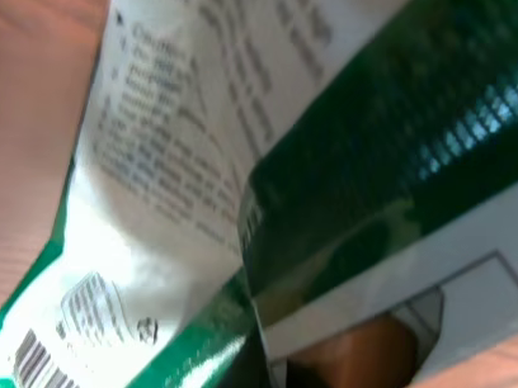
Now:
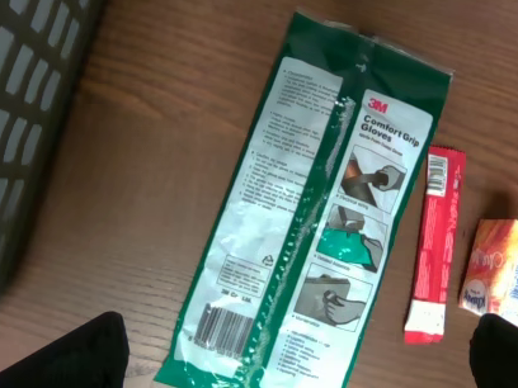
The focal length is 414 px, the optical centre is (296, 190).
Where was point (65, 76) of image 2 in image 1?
out of view
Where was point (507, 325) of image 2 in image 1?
on the gripper
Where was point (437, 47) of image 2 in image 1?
out of view
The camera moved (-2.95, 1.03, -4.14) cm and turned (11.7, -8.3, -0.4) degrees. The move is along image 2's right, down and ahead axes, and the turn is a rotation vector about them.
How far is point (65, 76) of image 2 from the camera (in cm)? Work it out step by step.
Match in image 1: out of view, so can't triangulate
Depth by eye ≈ 27.3 cm
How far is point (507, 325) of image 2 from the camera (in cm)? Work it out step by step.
Match in image 1: it moves with the camera, so can't triangulate
Depth by eye ≈ 8.5 cm
